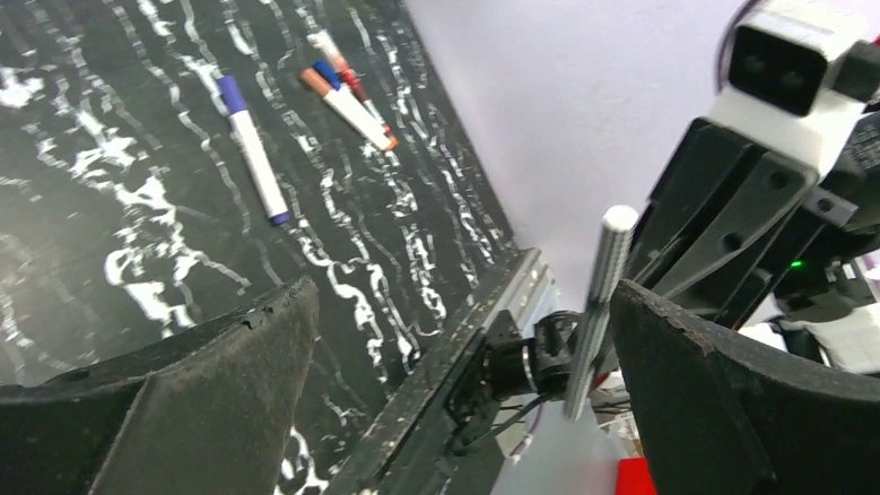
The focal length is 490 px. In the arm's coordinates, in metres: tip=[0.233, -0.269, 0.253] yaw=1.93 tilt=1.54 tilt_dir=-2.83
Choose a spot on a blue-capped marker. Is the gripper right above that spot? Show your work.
Blue-capped marker: pixel (244, 130)
Where the gripper would land: (94, 408)
Offset right in the image ≈ 0.013 m
Offset up in the image ≈ 0.215 m
Image right, in the arm's axes = (cos(yaw), sin(yaw)) = (cos(1.93), sin(1.93)) = (-0.352, 0.936)
Image up, in the arm's axes = (-sin(yaw), cos(yaw)) = (-0.936, -0.352)
Move = offset right × image right + offset up × image up = 0.013 × (-0.352, 0.936) + 0.215 × (-0.936, -0.352) = (-0.206, -0.064) m
Target = tip + move = (0.233, -0.269) + (-0.206, -0.064) = (0.027, -0.333) m
Length of the move = √((-0.206)² + (-0.064)²) = 0.216 m
Lined up (within 0.02 m)? 0.216 ≥ 0.02, so no
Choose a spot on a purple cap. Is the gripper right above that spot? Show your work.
Purple cap: pixel (231, 94)
Where the gripper would land: (94, 408)
Offset right in the image ≈ -0.007 m, ignoring height (the point only appears right of the landing spot because of the viewpoint)
Offset up in the image ≈ 0.237 m
Image right, in the arm's axes = (cos(yaw), sin(yaw)) = (cos(1.93), sin(1.93)) = (-0.352, 0.936)
Image up, in the arm's axes = (-sin(yaw), cos(yaw)) = (-0.936, -0.352)
Move = offset right × image right + offset up × image up = -0.007 × (-0.352, 0.936) + 0.237 × (-0.936, -0.352) = (-0.219, -0.090) m
Target = tip + move = (0.233, -0.269) + (-0.219, -0.090) = (0.014, -0.359) m
Length of the move = √((-0.219)² + (-0.090)²) = 0.237 m
Lined up (within 0.02 m)? 0.237 ≥ 0.02, so no
